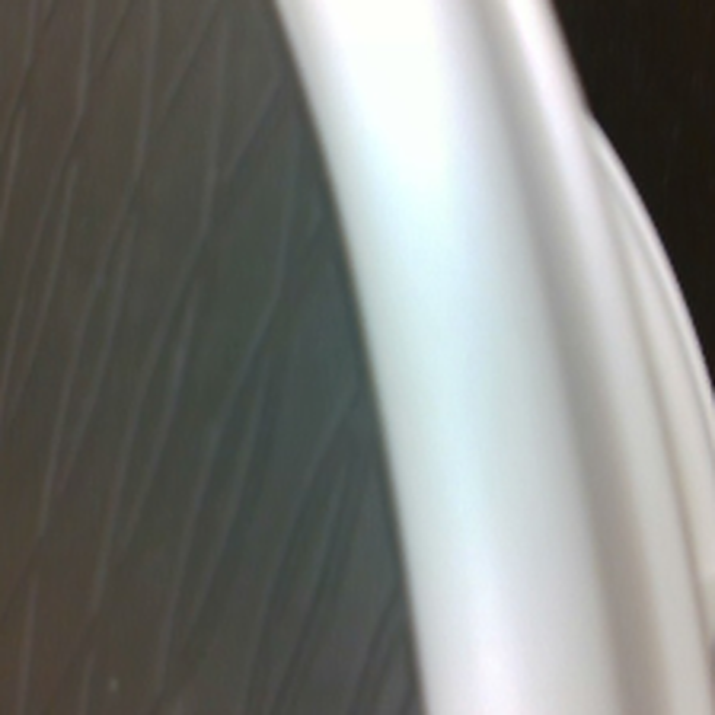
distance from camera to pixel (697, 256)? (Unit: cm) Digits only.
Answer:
22.0
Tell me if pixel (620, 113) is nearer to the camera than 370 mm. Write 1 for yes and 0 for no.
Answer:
1
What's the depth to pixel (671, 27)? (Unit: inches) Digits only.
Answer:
8.9
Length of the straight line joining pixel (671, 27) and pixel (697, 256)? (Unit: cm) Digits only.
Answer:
4.5
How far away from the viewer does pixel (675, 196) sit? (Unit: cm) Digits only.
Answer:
22.3
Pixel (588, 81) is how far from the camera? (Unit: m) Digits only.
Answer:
0.235
